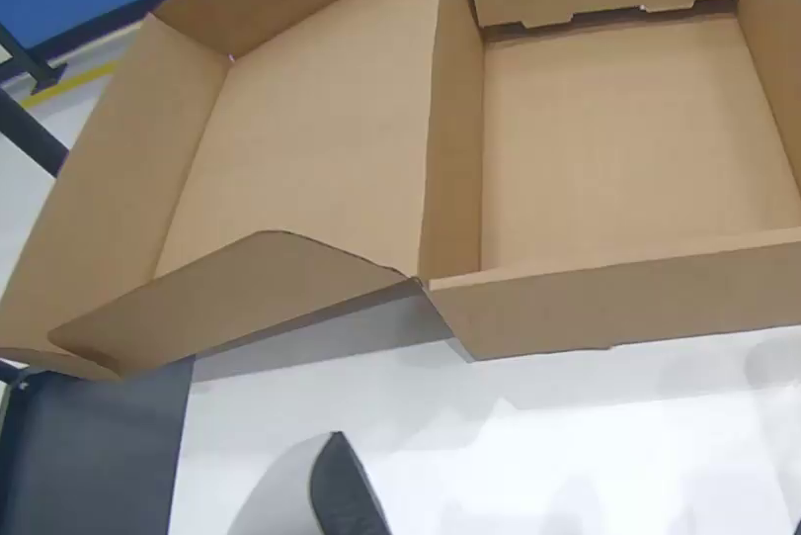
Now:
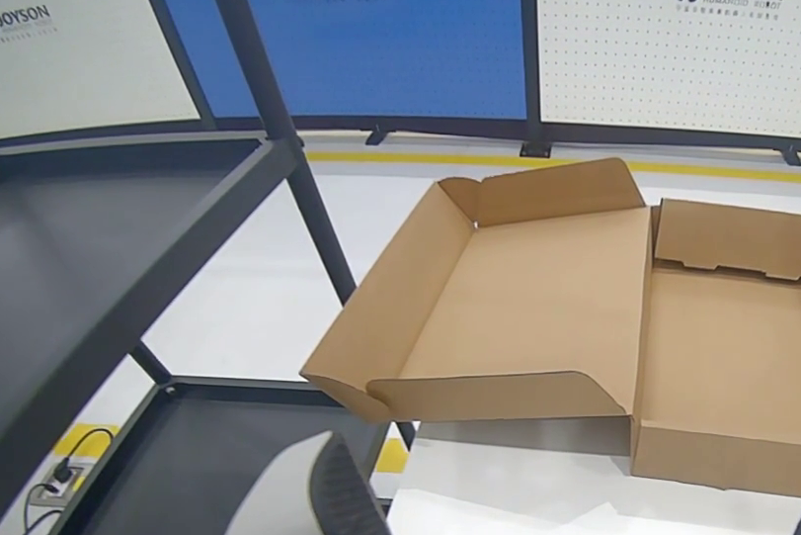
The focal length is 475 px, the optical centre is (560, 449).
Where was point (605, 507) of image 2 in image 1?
[449, 413]
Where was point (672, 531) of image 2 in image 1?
[540, 425]
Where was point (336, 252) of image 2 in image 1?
[64, 160]
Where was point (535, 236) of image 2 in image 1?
[303, 45]
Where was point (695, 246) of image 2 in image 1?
out of view
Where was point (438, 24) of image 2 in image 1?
out of view
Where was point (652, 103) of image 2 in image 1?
out of view
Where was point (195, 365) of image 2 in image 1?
hidden
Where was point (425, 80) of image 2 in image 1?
out of view
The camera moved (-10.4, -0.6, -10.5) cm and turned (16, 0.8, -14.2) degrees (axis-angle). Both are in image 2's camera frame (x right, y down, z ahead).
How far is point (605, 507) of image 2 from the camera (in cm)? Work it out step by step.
Same point in image 1: (449, 413)
Lens distortion: small
Without the rotation = (449, 413) rotated by (-16, -0.8, 14.2) degrees = (437, 518)
Parallax in x = 437 - 605 = -168 px
Pixels from centre = 437 - 560 = -123 px
Depth = (focal length * move right - pixels from centre * move ahead) / parallax = (475 * (-10.4) - (-123) * (-10.5)) / (-168) = (-4940 - 1291.5) / (-168) = -6231.5 / (-168) = 37.1 cm
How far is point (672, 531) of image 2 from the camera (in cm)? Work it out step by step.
Same point in image 1: (540, 425)
Lens distortion: small
Without the rotation = (540, 425) rotated by (-16, -0.8, 14.2) degrees = (523, 553)
Parallax in x = 523 - 672 = -149 px
Pixels from centre = 523 - 560 = -37 px
Depth = (focal length * move right - pixels from centre * move ahead) / parallax = (475 * (-10.4) - (-37) * (-10.5)) / (-149) = (-4940 - 388.5) / (-149) = -5328.5 / (-149) = 35.8 cm
